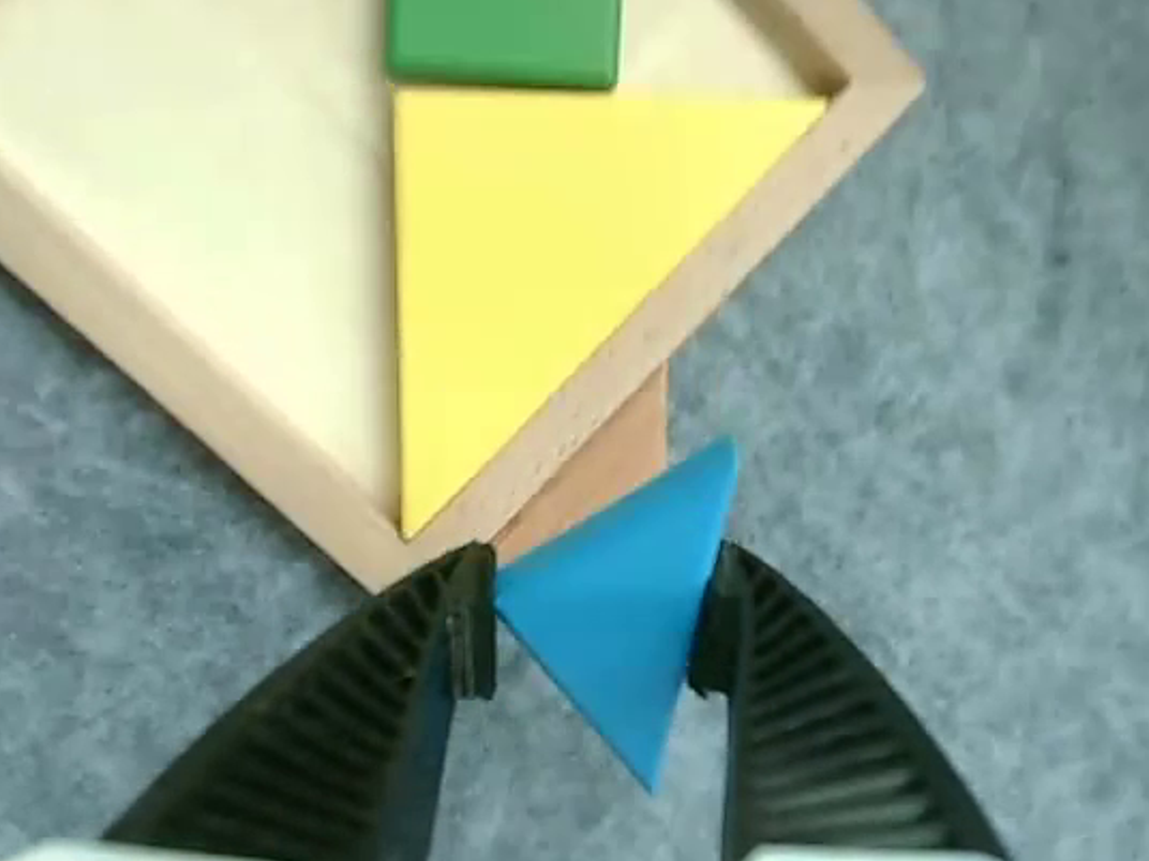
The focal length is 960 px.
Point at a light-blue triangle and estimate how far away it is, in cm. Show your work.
Position in the image: (603, 600)
Endpoints: (511, 567), (698, 617)
Span in the image = sqrt((698 - 511)^2 + (617 - 567)^2) = 194 px
Actual span ≈ 2.4 cm
Depth = focal length * actual span / span in the image = 960 * 2.4 / 194 = 11.9 cm
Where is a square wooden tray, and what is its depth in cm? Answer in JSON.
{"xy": [123, 71], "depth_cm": 14.8}
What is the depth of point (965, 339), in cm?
17.3
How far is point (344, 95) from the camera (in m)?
0.152
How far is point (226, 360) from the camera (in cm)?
15.5
